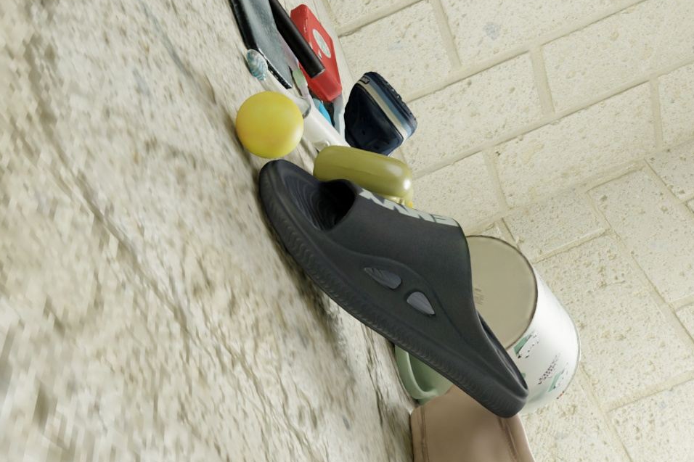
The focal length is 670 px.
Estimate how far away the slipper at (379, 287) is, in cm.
46.1
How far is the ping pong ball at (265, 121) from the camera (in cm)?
39.9
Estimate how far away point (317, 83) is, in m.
0.827
